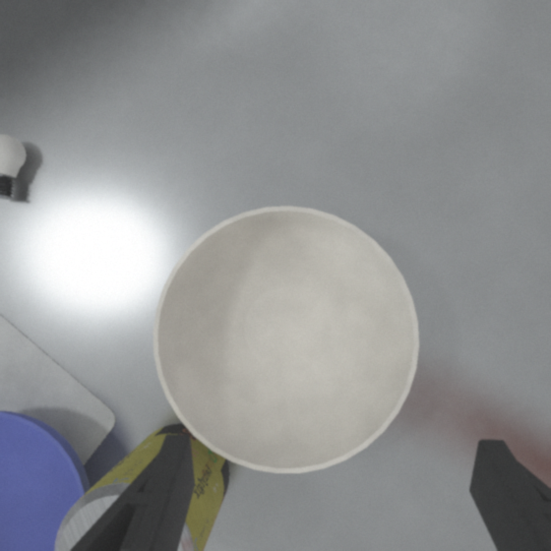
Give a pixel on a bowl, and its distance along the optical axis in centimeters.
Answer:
(285, 339), 31.9 centimeters

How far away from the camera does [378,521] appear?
0.313 metres

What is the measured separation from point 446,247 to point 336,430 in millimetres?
155

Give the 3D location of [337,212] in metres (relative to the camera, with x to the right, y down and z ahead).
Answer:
(0.047, -0.048, 0.324)

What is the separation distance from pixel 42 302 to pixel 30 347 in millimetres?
36

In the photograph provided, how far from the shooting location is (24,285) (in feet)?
1.113

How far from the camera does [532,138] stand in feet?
1.038

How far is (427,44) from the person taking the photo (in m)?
0.325

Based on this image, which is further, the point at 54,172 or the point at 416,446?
the point at 54,172

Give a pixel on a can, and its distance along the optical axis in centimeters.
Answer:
(122, 475), 23.1 centimeters

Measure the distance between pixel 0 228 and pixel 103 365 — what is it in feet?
0.455

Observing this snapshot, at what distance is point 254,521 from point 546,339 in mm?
253

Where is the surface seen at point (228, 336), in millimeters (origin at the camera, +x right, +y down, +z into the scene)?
(-35, 45, 320)

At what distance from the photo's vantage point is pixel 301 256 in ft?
1.017

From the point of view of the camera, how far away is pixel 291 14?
0.333 metres

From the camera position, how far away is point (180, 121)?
33.6cm

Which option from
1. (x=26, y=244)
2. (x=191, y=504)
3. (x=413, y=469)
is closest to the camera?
(x=191, y=504)

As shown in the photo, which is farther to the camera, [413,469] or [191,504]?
[413,469]

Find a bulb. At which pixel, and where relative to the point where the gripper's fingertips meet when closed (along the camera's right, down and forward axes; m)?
(10,163), offset (-0.216, -0.133, 0.214)

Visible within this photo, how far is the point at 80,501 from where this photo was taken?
221 mm
